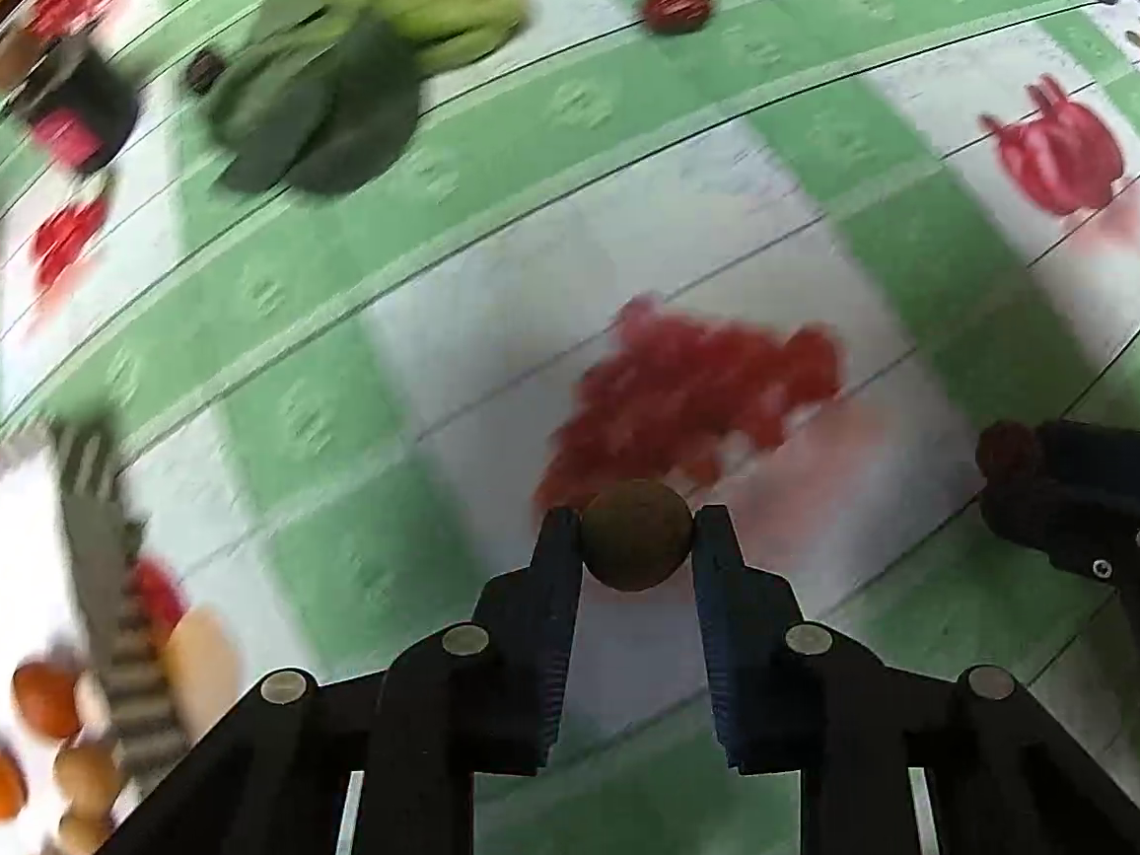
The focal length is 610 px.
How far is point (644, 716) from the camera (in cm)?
13.5
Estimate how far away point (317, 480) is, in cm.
15.3
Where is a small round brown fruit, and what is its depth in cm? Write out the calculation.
Location: (639, 523)
Edge pixels: (637, 480), (637, 591)
Size in pixels = 591 − 480 = 111 px
True size ≈ 2.2 cm
Depth = focal length × true size ÷ size in pixels = 610 × 2.2 ÷ 111 = 12.1 cm
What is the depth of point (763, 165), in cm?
18.3
